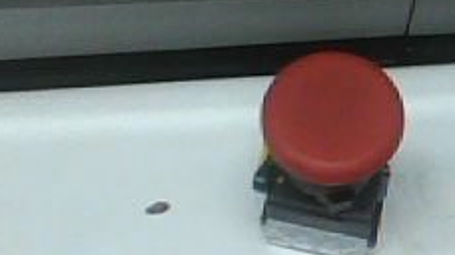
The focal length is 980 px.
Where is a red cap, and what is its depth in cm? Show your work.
Pixel: (332, 108)
Opposite edges: (262, 118), (404, 118)
Apparent size = 404 − 262 = 142 px
Actual size ≈ 3.8 cm
Depth = focal length × actual size ÷ apparent size = 980 × 3.8 ÷ 142 = 26.2 cm
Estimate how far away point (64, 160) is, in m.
0.335
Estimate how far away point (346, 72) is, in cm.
26.4
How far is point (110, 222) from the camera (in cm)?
32.5
